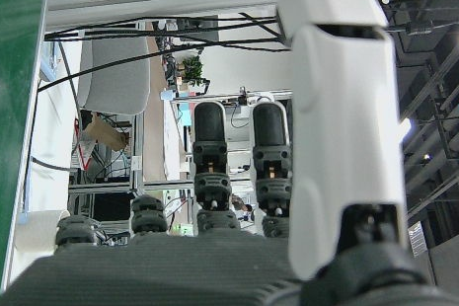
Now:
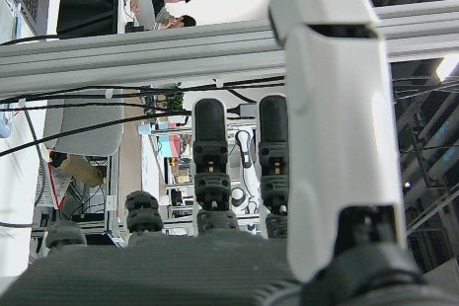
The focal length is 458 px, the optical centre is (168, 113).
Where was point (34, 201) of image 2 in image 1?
[70, 150]
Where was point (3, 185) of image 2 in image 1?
[45, 130]
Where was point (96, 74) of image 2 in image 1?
[150, 6]
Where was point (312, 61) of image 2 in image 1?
moved
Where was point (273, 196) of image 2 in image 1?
on the gripper
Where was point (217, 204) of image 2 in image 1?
on the gripper
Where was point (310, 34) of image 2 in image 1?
moved
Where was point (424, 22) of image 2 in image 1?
out of view
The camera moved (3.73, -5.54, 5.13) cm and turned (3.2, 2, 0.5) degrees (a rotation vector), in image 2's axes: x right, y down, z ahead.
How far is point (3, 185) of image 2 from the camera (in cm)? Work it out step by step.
Same point in image 1: (45, 130)
Lens distortion: small
With the camera's turn undone = (45, 130) rotated by (-3.2, -2, -0.5) degrees = (27, 157)
Parallax in y = 157 - 185 = -28 px
Pixels from centre = 157 - 113 = 44 px
Depth = (focal length * move down - pixels from centre * move ahead) / parallax = (458 * (-5.54) - 44 * 5.13) / (-28) = (-2537.32 - 225.72) / (-28) = -2763.04 / (-28) = 98.7 cm
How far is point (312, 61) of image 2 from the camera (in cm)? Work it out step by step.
Same point in image 1: it moved, so can't triangulate
Depth by eye ≈ 9.9 cm
